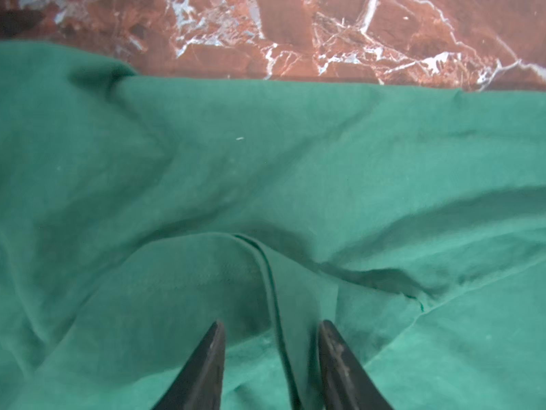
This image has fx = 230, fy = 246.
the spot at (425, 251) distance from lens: 5.5 in.
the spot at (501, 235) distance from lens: 5.8 in.
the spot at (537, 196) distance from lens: 5.7 in.
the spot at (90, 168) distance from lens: 4.4 in.
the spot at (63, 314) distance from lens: 4.5 in.
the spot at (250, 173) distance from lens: 5.2 in.
